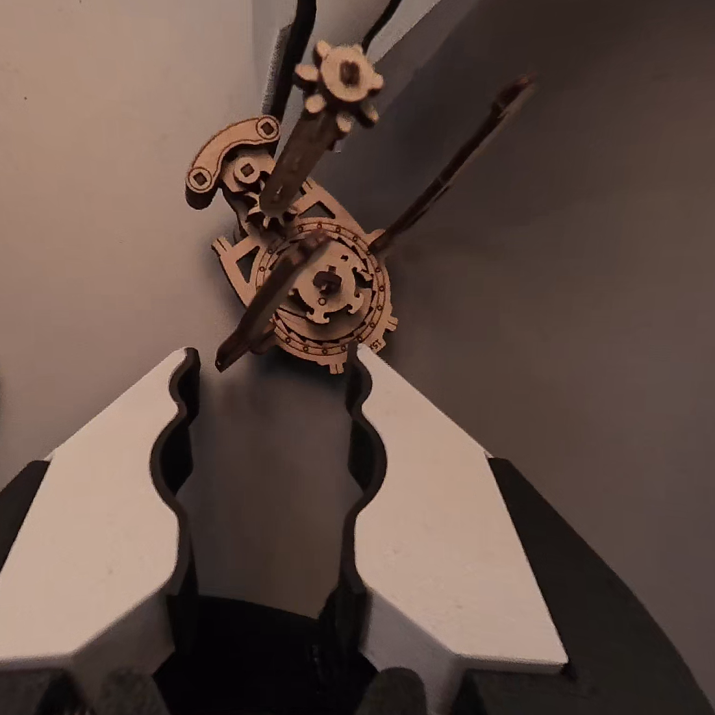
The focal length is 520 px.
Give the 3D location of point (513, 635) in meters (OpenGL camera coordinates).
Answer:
(0.019, -0.035, -0.066)

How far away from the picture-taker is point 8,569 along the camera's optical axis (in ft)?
0.21

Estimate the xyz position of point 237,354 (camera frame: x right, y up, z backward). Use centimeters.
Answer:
(-3.3, 0.0, -13.8)

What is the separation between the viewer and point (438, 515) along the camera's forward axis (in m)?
0.08

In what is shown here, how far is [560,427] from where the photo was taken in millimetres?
180

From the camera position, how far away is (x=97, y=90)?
0.17 m

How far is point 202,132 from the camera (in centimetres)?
17.7

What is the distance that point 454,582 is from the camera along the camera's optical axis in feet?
0.24

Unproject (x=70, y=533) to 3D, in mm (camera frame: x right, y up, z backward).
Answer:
(-44, -27, -71)

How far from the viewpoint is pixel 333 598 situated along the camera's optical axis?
5.71 inches

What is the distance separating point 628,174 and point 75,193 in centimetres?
19.3

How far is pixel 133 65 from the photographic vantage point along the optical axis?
17.7 centimetres

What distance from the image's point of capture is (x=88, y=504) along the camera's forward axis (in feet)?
0.25
